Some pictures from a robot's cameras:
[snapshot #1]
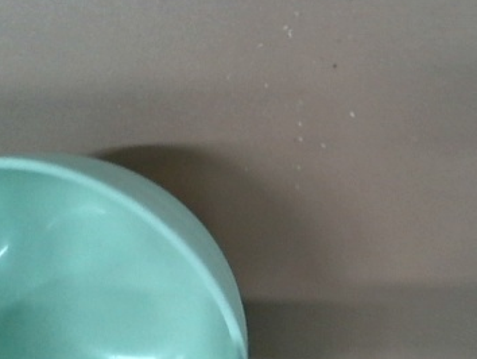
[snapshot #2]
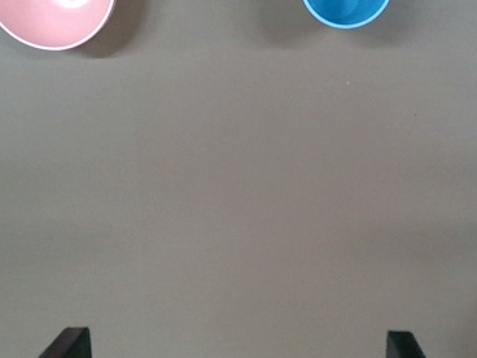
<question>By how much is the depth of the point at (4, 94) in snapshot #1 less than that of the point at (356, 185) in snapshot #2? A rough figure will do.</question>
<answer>37 cm</answer>
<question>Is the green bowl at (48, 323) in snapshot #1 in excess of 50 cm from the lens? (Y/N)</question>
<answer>N</answer>
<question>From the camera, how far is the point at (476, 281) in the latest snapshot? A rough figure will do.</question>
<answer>59 cm</answer>
